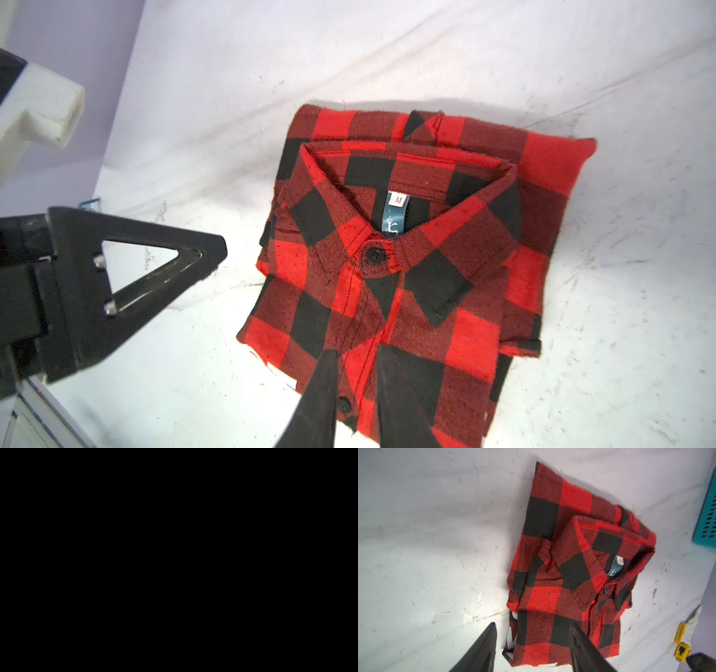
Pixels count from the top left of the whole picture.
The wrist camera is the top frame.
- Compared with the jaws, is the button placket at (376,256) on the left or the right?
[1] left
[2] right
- [2]
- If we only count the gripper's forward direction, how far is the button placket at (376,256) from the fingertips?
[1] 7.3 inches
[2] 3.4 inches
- [2]
